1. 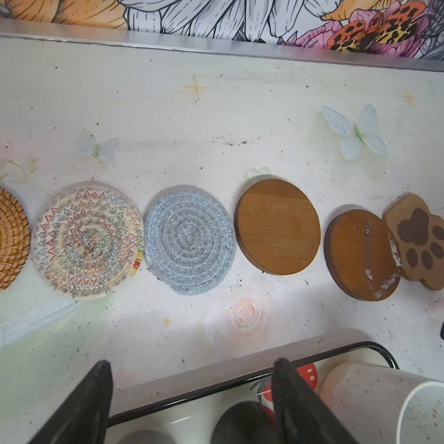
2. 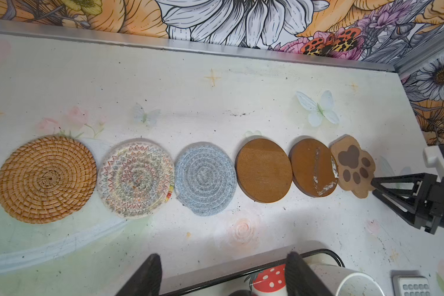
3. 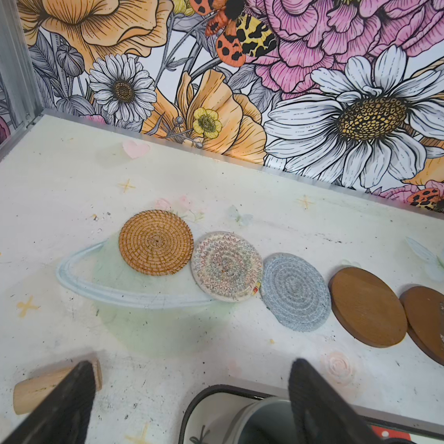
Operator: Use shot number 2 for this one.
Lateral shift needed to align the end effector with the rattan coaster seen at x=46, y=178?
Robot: 9.1 inches to the left, roughly.
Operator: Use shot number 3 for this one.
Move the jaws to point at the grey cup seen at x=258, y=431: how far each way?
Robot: Approximately 2.5 inches to the right and 7.5 inches down.
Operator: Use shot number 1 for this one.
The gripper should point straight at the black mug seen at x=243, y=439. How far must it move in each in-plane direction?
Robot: It needs 1.6 inches to the right and 6.0 inches down.
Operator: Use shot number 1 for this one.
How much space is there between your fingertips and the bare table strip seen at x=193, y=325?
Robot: The bare table strip seen at x=193, y=325 is 7.2 inches away.
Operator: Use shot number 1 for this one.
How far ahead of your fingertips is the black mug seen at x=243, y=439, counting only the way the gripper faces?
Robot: About 2.2 inches along the axis.
